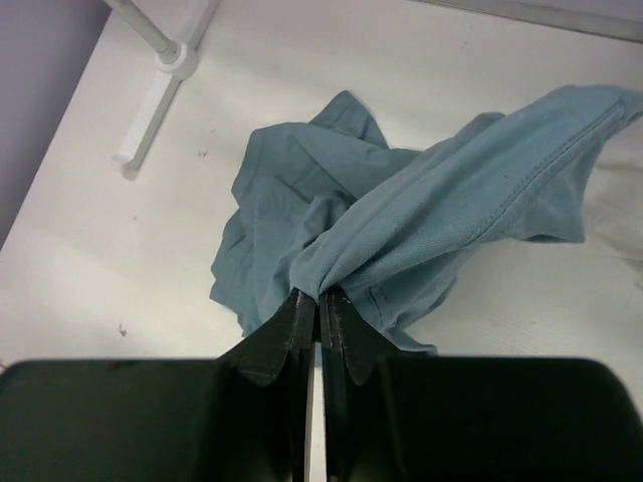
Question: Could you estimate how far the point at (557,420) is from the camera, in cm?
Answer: 3.0 centimeters

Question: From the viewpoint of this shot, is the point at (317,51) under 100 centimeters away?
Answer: yes

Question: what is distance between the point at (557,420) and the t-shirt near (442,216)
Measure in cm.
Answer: 13.1 centimeters

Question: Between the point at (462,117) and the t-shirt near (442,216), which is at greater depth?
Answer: the point at (462,117)

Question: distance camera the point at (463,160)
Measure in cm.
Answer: 15.8 centimeters

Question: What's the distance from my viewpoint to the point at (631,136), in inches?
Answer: 16.0 inches

